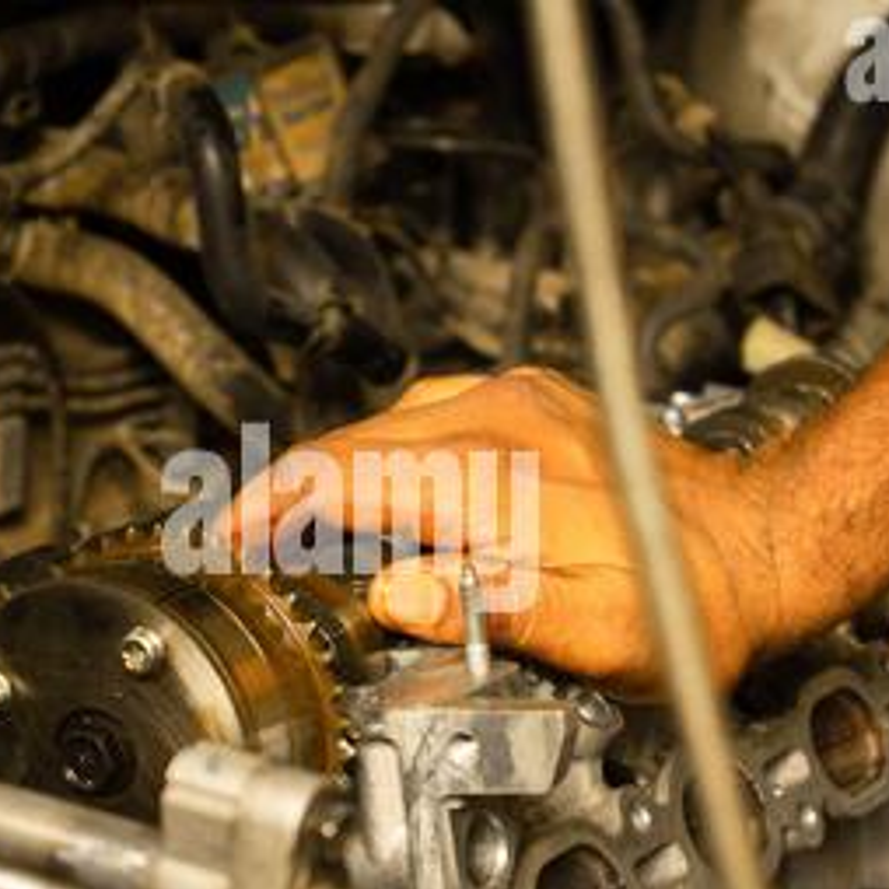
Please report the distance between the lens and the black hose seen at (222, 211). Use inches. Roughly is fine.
57 inches
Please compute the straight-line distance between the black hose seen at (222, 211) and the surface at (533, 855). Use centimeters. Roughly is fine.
44 centimeters
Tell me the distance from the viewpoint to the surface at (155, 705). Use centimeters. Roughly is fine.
108 centimeters
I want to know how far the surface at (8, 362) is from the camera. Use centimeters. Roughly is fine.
151 centimeters
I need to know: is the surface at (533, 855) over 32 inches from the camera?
Yes
